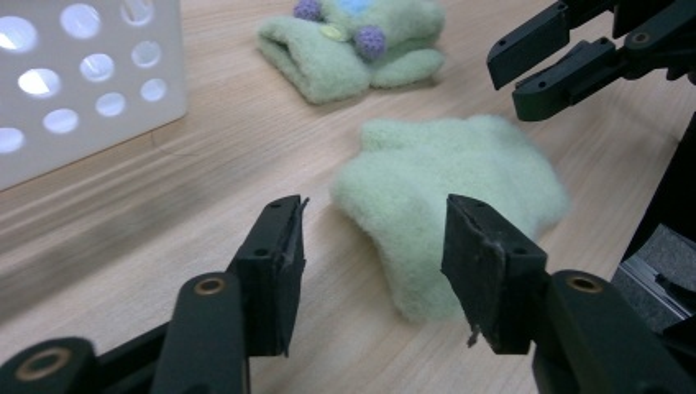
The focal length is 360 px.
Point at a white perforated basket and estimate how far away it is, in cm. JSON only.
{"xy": [92, 84], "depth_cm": 10.8}
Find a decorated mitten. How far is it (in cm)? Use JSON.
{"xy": [352, 45], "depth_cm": 18.7}
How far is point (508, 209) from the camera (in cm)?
13.0
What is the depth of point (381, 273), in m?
0.136
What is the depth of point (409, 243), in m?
0.105
